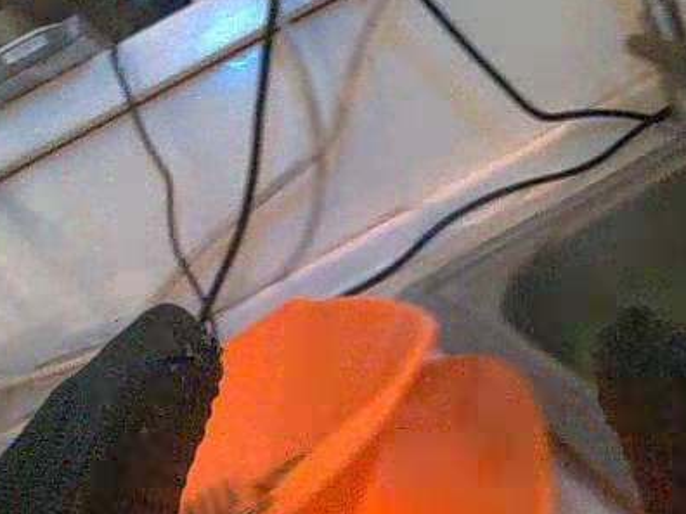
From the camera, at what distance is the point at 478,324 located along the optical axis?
0.38 meters

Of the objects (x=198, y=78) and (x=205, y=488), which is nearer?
(x=205, y=488)

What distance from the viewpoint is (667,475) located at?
0.08 metres

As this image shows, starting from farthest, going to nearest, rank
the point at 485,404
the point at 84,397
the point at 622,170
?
the point at 622,170
the point at 485,404
the point at 84,397

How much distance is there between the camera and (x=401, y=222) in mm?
541

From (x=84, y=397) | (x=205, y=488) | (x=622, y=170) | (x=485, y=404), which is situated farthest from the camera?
(x=622, y=170)

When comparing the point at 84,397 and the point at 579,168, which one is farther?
the point at 579,168

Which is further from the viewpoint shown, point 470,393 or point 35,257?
point 35,257

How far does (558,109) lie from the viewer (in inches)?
21.94

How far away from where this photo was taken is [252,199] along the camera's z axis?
45.3 centimetres

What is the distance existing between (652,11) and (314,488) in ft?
1.48

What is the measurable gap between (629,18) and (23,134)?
0.46 m

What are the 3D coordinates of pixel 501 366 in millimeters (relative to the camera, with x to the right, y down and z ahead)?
(60, 42, 266)

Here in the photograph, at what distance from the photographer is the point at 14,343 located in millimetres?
515

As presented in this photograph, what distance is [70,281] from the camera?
1.685 feet

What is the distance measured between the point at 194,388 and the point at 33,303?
46.7 cm

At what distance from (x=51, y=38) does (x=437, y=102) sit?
27.0cm

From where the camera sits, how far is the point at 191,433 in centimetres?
9.3

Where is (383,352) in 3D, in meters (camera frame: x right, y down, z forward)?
(0.016, 0.037, 0.271)

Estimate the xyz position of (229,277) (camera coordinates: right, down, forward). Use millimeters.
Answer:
(-85, 16, 528)

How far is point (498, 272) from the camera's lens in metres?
0.44

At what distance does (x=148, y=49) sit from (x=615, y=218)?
33.6 centimetres

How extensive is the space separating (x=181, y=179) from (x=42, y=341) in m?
0.16
